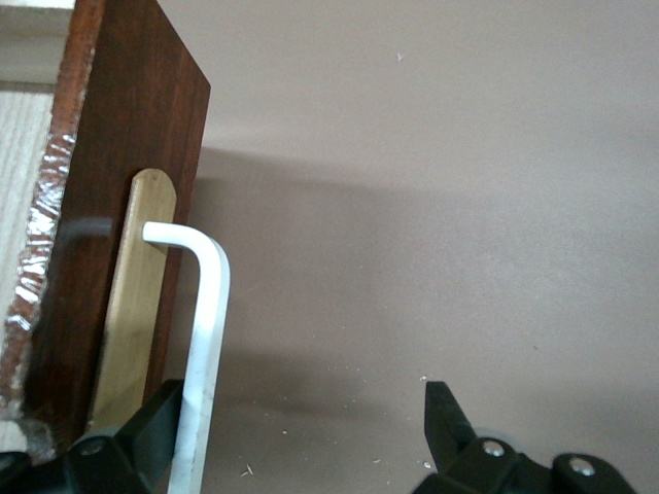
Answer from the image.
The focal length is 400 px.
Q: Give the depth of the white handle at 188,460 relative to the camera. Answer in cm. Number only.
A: 13.6
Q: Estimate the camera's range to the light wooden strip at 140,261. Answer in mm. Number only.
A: 154
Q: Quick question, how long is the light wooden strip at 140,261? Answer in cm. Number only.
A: 9.8
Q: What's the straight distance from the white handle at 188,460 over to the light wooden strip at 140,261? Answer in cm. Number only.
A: 7.4
